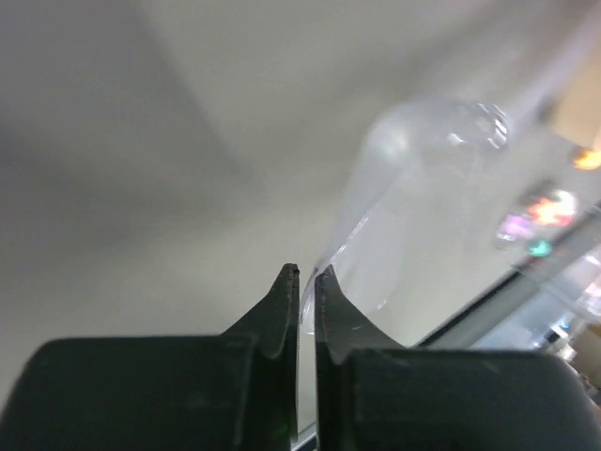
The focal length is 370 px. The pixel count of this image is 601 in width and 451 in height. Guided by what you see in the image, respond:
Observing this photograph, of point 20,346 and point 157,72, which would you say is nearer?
point 157,72

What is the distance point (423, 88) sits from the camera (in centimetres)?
17.7

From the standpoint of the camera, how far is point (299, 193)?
176 mm

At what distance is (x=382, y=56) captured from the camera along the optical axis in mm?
153

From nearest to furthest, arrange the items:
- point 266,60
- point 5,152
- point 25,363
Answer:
point 5,152 → point 266,60 → point 25,363

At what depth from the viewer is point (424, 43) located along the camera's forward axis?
0.527 feet

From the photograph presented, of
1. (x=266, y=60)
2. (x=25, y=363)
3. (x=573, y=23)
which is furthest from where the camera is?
(x=573, y=23)

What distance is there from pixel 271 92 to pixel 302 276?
0.226ft

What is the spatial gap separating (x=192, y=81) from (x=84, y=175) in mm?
47

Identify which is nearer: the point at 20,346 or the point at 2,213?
the point at 2,213

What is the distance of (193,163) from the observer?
0.137 metres

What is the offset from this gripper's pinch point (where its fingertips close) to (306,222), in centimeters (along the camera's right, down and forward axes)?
(0.0, -2.1, 4.3)

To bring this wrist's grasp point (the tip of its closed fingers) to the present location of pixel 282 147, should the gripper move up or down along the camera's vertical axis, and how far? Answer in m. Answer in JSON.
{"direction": "up", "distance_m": 0.052}

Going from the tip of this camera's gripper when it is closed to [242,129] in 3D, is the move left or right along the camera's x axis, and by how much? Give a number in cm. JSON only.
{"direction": "left", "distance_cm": 2.5}

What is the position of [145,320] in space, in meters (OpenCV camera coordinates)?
(-0.077, 0.045, 0.174)

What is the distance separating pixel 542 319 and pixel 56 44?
87.9 centimetres

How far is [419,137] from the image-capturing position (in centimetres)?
19.7

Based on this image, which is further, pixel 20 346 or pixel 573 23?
pixel 573 23

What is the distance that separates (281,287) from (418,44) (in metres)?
0.122

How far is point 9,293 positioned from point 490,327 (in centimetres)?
57.2

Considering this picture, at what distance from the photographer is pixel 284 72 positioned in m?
0.134

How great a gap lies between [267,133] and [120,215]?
64mm

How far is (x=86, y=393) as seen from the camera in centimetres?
3.1

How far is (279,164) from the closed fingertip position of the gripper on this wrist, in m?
0.048

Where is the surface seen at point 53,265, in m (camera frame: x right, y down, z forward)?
(-0.092, 0.014, 0.133)

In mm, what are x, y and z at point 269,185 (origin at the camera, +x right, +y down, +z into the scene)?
(-16, -18, 164)

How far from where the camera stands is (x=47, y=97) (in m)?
0.102
